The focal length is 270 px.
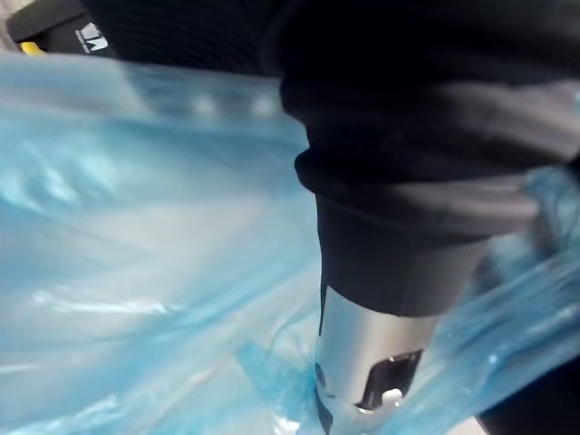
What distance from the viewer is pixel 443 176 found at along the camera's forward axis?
120mm

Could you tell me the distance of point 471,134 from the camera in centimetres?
10.4

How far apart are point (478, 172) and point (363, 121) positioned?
0.178 ft

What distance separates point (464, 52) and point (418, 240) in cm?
7.6

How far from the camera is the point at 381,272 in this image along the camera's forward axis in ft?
0.494

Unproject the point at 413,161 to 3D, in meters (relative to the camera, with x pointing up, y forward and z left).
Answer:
(0.028, 0.118, -0.050)

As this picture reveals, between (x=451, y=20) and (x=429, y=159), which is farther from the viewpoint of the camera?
(x=429, y=159)

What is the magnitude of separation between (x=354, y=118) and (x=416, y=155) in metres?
0.031

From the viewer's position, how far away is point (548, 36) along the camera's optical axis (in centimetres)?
12.3

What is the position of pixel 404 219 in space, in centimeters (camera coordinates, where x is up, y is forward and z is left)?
(0.3, 12.6, -4.9)

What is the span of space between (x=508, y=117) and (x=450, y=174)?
2.8 centimetres

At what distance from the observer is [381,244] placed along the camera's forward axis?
0.140 metres

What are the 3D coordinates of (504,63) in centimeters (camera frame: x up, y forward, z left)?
(5.7, 9.7, -7.3)

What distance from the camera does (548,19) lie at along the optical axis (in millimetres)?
83

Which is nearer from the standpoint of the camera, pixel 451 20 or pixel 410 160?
pixel 451 20

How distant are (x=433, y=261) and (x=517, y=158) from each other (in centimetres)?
5.7

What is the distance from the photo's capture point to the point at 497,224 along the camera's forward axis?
121 millimetres

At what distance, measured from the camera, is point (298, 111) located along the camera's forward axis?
136 mm

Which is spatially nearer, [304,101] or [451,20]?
[451,20]

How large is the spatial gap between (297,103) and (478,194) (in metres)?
0.093

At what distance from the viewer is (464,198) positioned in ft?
0.395
